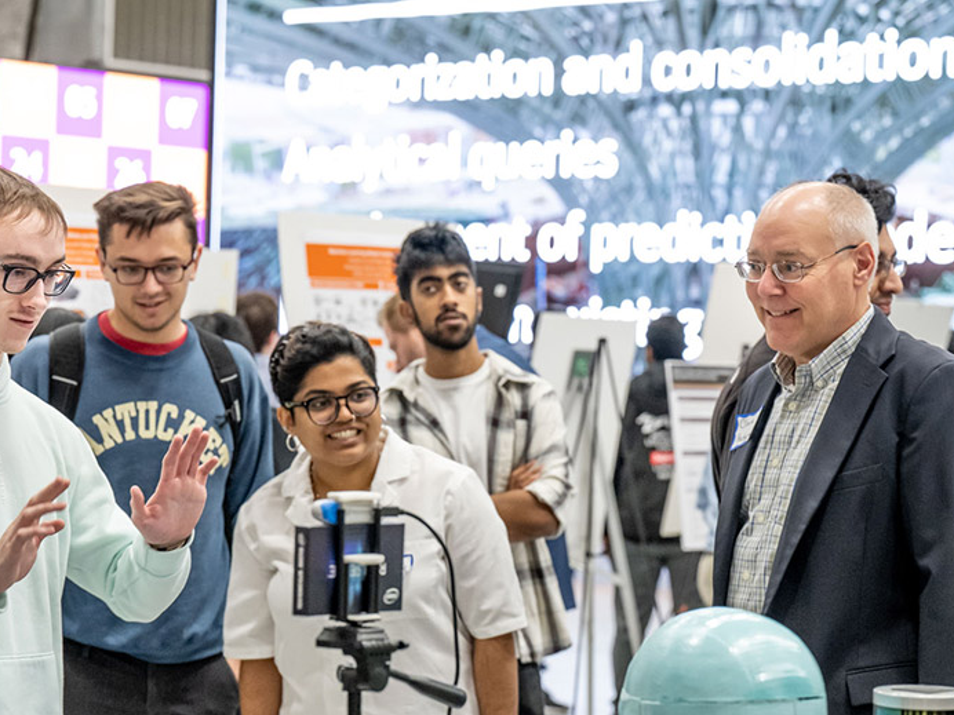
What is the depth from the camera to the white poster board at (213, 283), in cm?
489.1
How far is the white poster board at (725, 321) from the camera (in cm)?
547.7
